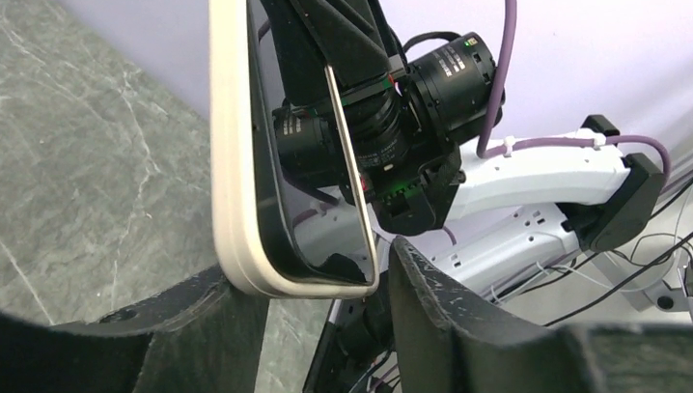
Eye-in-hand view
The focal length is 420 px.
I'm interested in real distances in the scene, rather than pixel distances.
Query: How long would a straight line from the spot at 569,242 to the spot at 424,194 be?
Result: 23.0 cm.
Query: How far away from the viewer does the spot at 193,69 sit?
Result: 75.0 cm.
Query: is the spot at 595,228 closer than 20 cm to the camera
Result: No.
